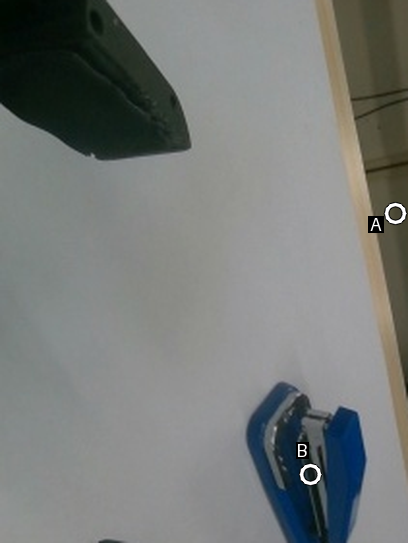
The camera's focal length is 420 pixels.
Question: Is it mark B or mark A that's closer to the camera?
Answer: mark B

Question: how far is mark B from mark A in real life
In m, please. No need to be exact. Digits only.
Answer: 1.38

